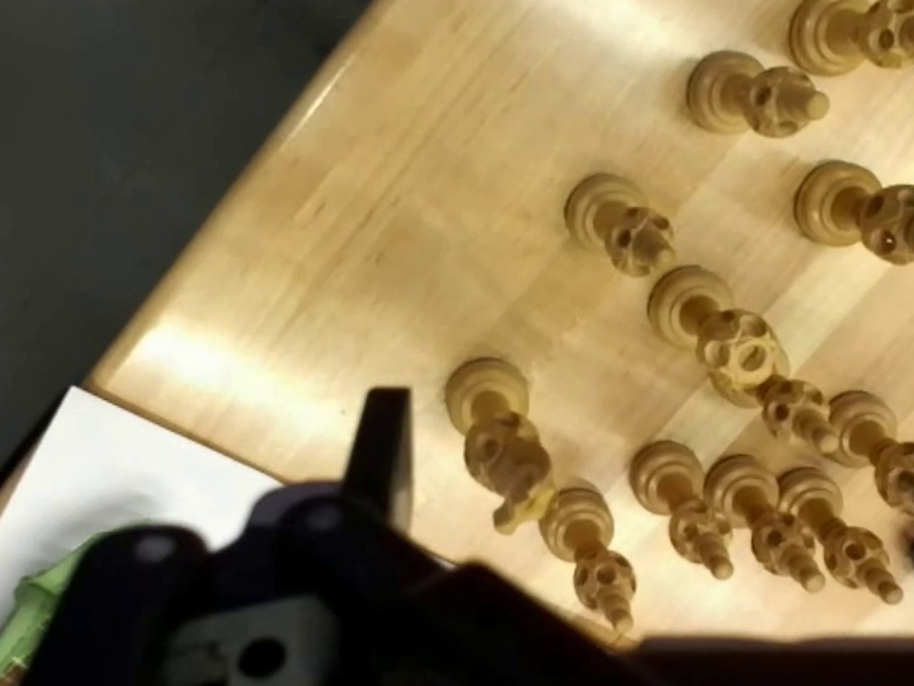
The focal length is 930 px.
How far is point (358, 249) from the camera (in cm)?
32.0
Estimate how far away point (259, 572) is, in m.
0.11
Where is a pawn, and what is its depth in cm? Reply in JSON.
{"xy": [849, 210], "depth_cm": 31.7}
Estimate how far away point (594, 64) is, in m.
0.31
